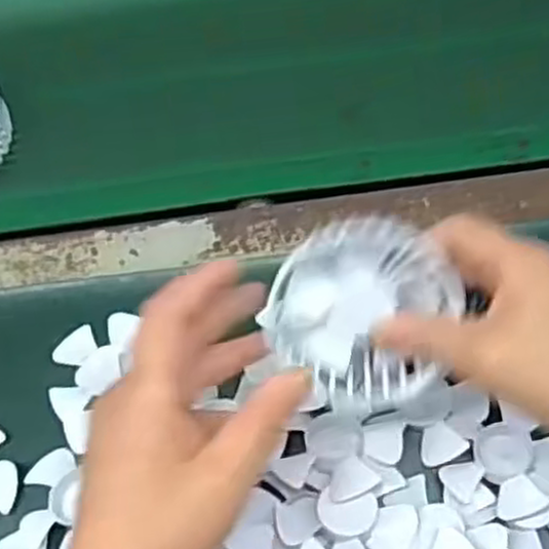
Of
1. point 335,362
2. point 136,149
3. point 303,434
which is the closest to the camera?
point 335,362

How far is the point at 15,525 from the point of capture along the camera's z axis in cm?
44.9

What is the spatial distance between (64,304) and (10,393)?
2.48 inches

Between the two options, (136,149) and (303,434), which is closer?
(303,434)

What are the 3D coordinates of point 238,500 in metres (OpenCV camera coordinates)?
(-0.014, 0.092, 0.313)

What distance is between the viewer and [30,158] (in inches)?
36.53

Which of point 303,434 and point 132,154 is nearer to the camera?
point 303,434

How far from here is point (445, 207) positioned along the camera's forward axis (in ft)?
1.647

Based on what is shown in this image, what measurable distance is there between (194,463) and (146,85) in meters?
0.700

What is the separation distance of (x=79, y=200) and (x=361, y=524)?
0.684 m

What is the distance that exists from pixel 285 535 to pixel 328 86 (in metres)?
0.708

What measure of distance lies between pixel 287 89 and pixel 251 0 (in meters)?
0.114

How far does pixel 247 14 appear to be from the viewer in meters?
0.928

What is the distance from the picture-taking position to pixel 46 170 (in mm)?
944

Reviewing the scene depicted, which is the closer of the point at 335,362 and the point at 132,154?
the point at 335,362

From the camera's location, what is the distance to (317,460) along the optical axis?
0.423 metres

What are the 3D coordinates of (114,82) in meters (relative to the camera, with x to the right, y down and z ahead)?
(-0.178, -0.217, 0.923)

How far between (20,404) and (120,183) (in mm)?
537

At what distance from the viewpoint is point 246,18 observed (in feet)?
3.053

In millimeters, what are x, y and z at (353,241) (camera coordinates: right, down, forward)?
(37, -15, 359)

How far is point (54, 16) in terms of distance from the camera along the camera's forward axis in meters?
0.872

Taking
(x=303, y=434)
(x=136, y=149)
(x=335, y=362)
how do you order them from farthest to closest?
(x=136, y=149)
(x=303, y=434)
(x=335, y=362)

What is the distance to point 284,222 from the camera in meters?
0.514
